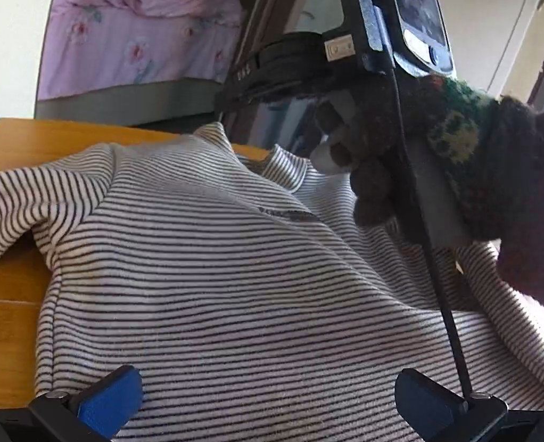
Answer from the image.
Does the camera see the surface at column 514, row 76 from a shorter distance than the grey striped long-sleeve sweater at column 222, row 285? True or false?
False

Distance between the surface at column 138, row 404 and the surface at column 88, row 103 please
141.3 centimeters

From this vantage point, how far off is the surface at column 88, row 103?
128.9 centimeters

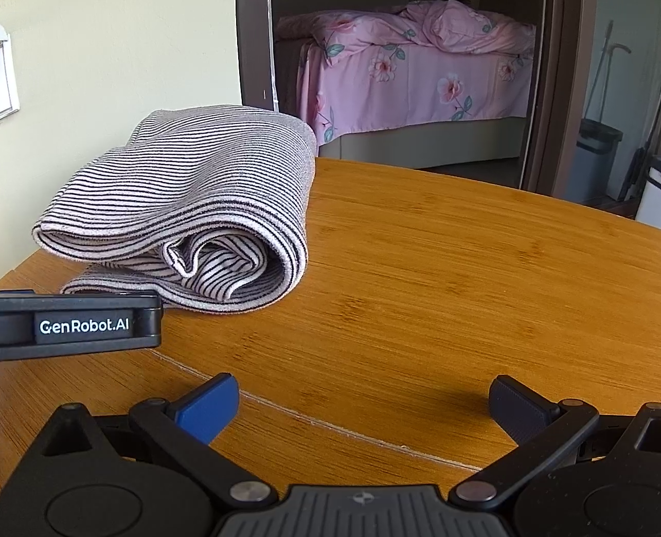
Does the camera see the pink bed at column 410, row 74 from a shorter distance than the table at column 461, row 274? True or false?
False

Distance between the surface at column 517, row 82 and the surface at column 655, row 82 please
62.7 centimeters

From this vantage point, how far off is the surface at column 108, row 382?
15.6 centimeters

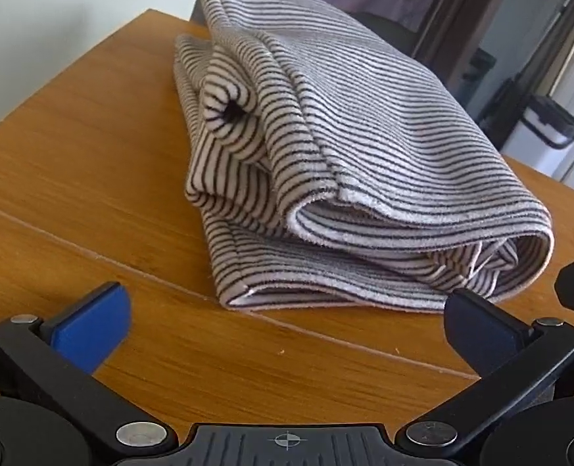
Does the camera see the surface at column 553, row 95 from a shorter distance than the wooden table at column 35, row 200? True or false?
False

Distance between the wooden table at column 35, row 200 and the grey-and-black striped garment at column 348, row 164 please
11.9 centimeters

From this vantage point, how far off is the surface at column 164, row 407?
13.7 centimeters

